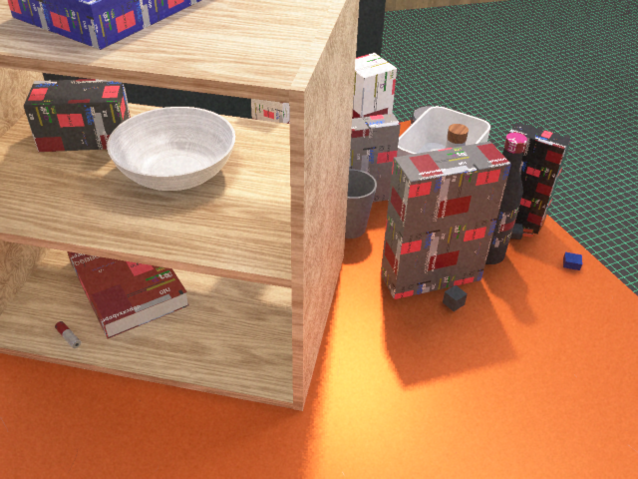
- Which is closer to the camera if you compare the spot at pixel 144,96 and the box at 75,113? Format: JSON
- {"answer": "box at 75,113"}
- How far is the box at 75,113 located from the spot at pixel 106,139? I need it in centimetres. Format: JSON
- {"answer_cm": 5.2}
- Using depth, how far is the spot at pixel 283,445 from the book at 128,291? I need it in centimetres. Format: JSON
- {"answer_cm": 33.4}
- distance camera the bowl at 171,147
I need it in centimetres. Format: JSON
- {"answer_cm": 89.8}
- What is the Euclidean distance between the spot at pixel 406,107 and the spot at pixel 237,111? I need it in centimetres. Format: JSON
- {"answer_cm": 172.9}
